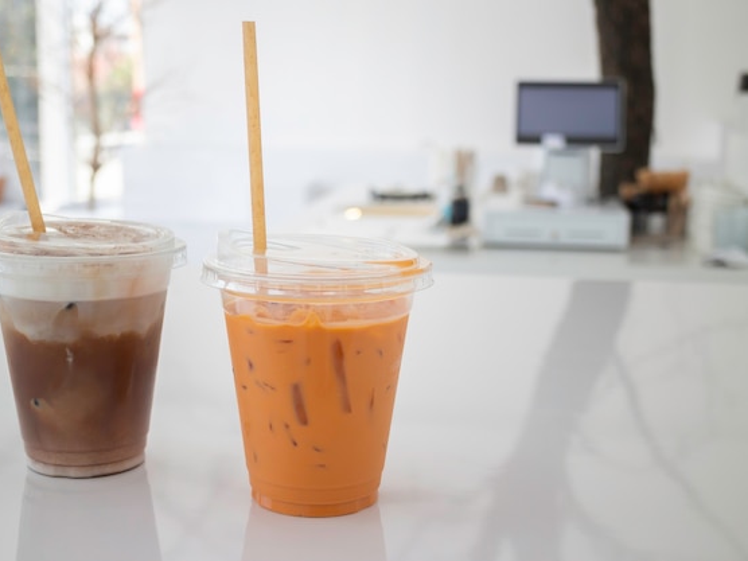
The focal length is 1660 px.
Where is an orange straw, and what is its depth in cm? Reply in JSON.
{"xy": [253, 135], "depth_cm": 74.7}
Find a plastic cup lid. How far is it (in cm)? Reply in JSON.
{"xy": [315, 268], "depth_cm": 74.2}
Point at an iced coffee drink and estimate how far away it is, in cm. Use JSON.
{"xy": [315, 362], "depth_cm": 73.0}
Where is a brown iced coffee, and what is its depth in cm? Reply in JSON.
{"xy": [81, 335], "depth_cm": 77.0}
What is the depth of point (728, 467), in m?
0.835
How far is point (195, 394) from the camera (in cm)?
94.2
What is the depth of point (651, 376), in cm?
101.0
